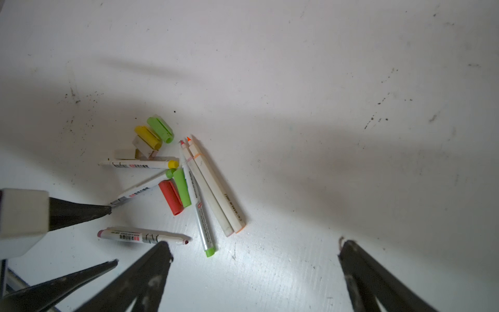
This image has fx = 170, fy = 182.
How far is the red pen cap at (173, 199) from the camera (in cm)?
20.3
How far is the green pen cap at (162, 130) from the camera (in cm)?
22.8
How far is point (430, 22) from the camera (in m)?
0.174
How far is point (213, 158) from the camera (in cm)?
21.2
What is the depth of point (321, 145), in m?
0.183
